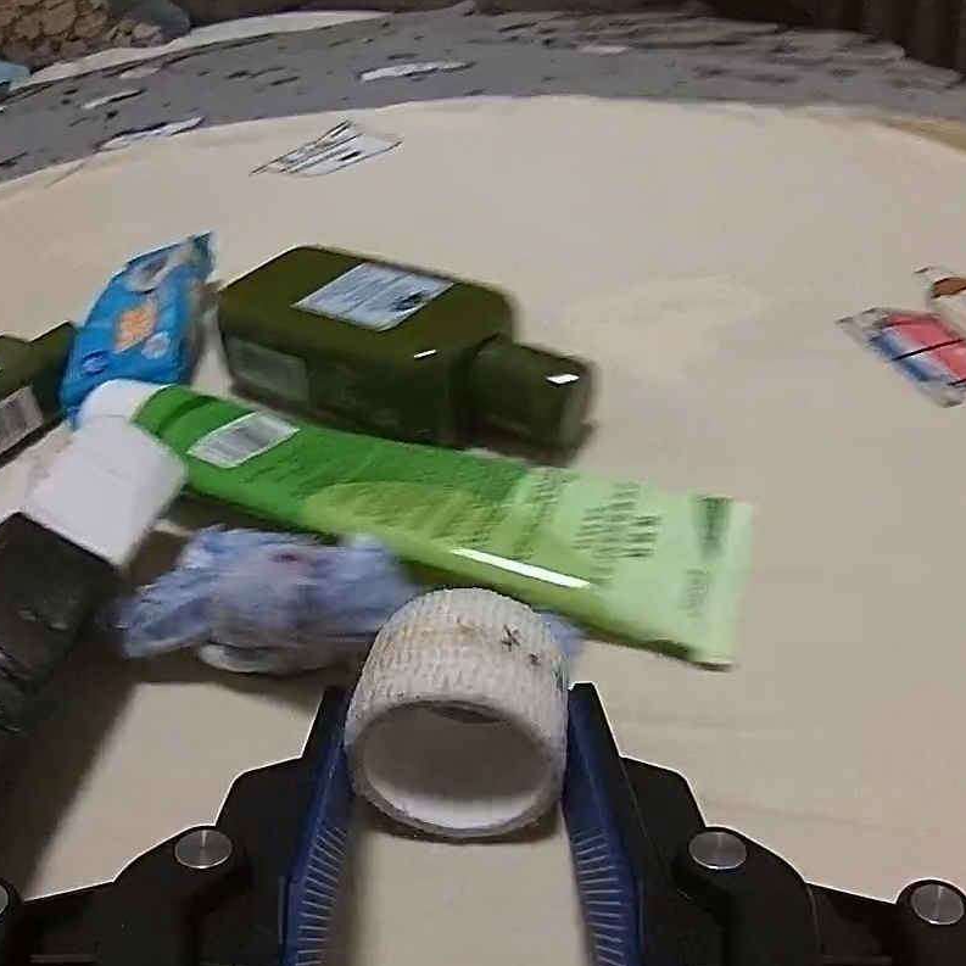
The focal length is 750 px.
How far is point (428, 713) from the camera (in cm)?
10.5
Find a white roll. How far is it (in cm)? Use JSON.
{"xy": [456, 724], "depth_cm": 10.5}
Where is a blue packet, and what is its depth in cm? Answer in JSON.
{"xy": [145, 322], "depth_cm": 22.2}
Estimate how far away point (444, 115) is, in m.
0.421
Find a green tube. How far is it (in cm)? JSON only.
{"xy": [646, 564], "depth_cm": 14.5}
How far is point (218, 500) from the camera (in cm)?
16.2
